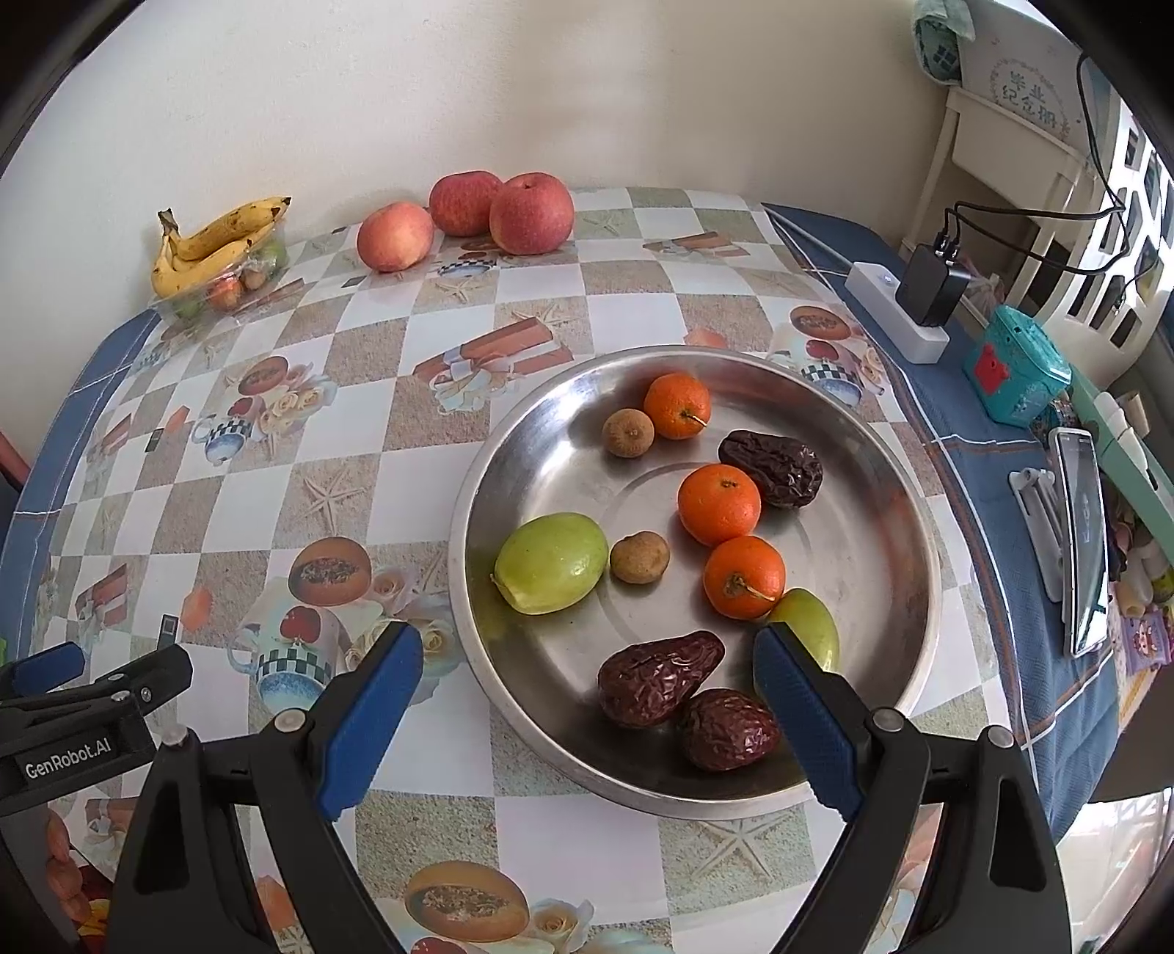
Q1. If you stood behind the camera looking the way it points, which hand would be on the side of the round shiny metal tray at column 866, row 470: left or right?
A1. right

Q2. Which side should I shove the round shiny metal tray at column 866, row 470 from, right or left, so it slides out of the frame across the closer side edge?
A2. left

